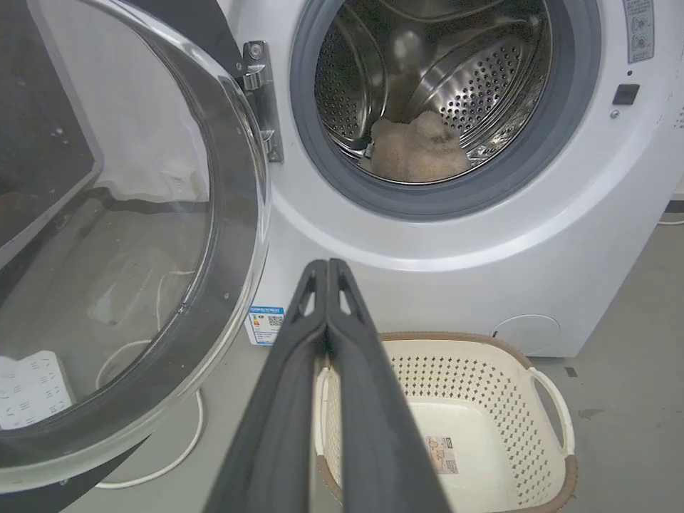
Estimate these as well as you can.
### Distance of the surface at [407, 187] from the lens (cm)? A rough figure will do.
52

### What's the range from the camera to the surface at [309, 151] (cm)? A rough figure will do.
45

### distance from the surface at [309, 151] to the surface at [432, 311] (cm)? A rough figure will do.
33

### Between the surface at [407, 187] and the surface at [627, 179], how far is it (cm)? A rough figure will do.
27

